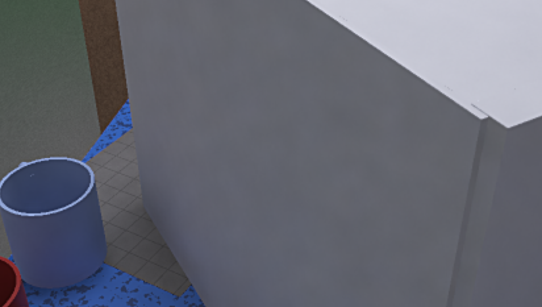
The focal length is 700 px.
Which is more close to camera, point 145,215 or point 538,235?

Of point 145,215 and point 538,235, the lower depth value goes to point 538,235.

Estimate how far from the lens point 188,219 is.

The range from the camera to point 188,219 is 24 inches.

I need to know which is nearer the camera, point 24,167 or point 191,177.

Checking point 24,167 against point 191,177, the one with less depth is point 191,177.

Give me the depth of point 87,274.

The distance from the camera to point 87,274 is 26 inches.

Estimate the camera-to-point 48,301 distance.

In camera coordinates, point 48,301 has a depth of 26 inches.

